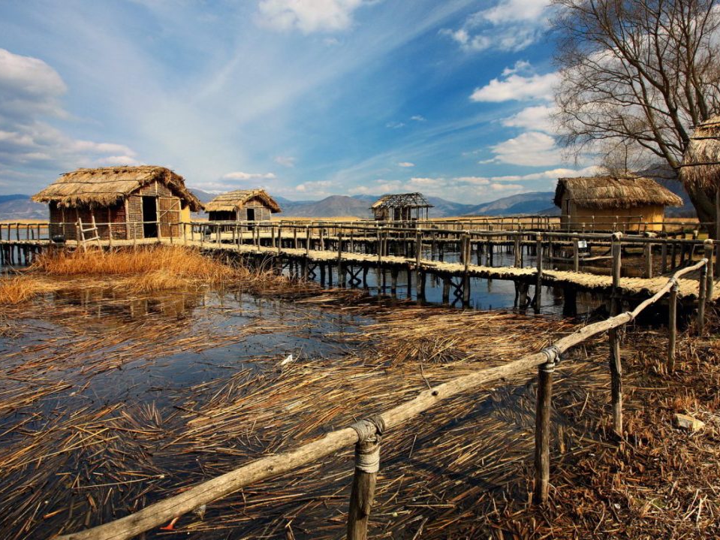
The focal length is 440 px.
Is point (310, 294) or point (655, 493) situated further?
point (310, 294)

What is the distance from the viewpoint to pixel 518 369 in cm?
340

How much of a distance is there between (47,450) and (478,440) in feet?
15.9

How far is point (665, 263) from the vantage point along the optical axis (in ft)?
37.5

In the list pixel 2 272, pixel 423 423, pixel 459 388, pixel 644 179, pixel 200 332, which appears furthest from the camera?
pixel 644 179

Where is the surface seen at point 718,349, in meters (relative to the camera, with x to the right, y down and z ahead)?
(5.49, 1.22, 6.57)

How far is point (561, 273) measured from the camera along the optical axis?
38.9 feet

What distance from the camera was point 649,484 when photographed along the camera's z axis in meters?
3.57

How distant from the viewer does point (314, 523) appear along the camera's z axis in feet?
12.2

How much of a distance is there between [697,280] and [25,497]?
12621mm

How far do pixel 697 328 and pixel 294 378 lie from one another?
7091 millimetres

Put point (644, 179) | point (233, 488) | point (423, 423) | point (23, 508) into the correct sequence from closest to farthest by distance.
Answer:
point (233, 488)
point (23, 508)
point (423, 423)
point (644, 179)

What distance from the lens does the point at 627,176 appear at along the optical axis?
2576 cm

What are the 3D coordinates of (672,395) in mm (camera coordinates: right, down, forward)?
(3896, 1564, 5371)

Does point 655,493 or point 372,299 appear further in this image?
point 372,299

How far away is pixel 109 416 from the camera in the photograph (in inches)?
230

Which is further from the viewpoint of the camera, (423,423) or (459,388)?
(423,423)

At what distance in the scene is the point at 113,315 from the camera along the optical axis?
11452 millimetres

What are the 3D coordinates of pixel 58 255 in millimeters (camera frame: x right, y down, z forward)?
(-13384, -630, 19730)

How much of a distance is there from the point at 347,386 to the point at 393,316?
502 cm

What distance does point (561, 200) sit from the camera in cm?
3236

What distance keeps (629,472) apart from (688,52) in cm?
2066

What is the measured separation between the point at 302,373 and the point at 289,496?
9.89ft
